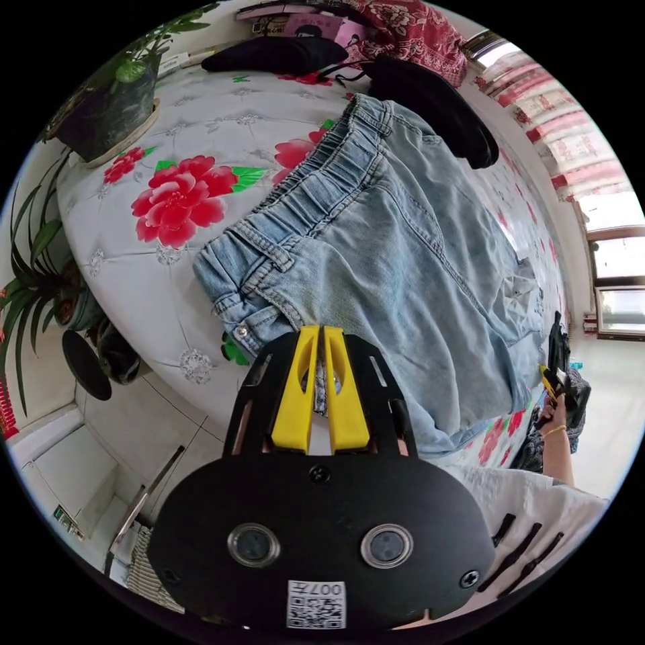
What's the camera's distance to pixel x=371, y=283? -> roughly 16.0 centimeters
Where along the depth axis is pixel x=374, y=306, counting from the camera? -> roughly 16.2 centimeters
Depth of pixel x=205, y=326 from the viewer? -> roughly 14.1 centimeters
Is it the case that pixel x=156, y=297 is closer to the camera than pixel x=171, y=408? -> yes
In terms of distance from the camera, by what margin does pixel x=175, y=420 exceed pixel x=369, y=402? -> roughly 71.0 centimeters
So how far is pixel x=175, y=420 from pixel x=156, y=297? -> roughly 109.2 centimeters
